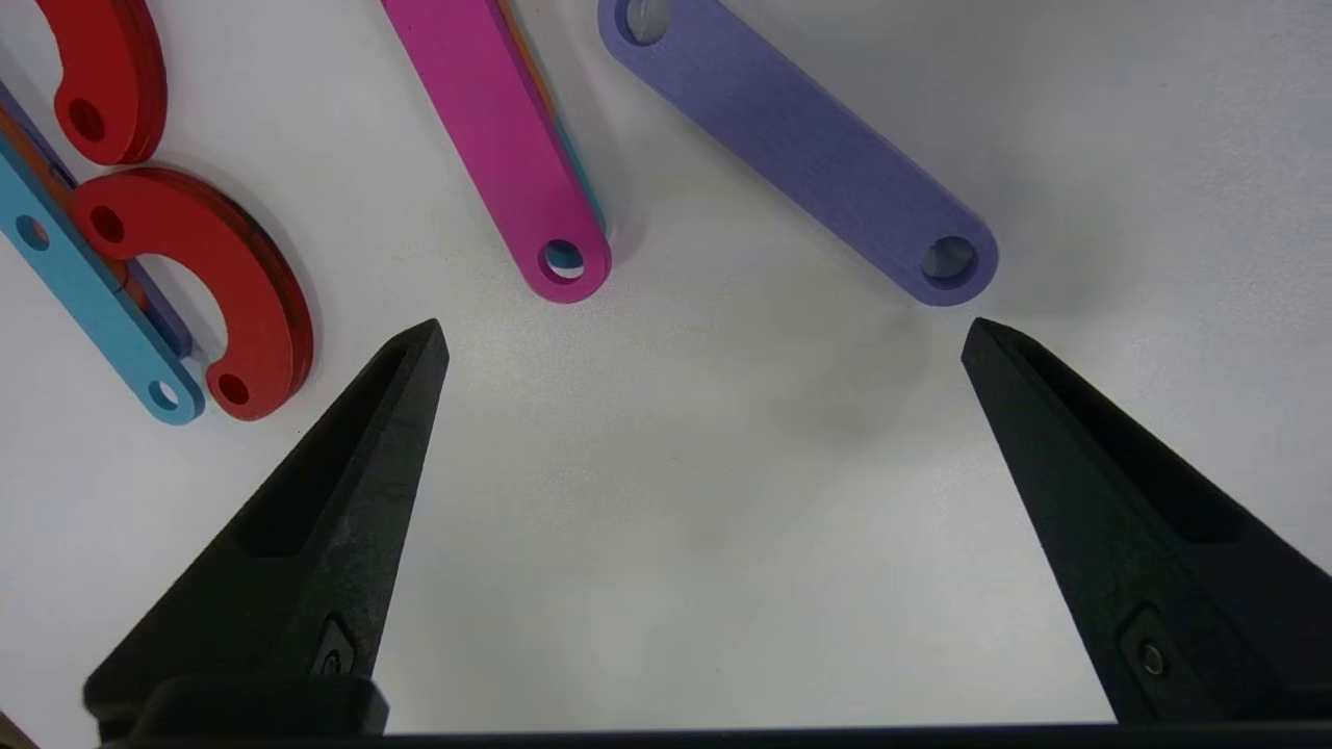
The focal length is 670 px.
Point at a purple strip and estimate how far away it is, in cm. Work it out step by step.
Pixel: (800, 146)
Opposite edges: (765, 178), (831, 96)
Apparent size = √((831 − 765)² + (178 − 96)²) = 105 px
True size ≈ 1.8 cm
Depth = focal length × true size / apparent size = 670 × 1.8 / 105 = 11.5 cm
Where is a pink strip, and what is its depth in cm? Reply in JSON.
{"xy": [500, 136], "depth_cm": 13.0}
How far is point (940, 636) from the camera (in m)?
0.170
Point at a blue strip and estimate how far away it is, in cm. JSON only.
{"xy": [87, 302], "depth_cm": 17.7}
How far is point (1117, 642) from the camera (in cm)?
8.3
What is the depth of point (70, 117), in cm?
15.7
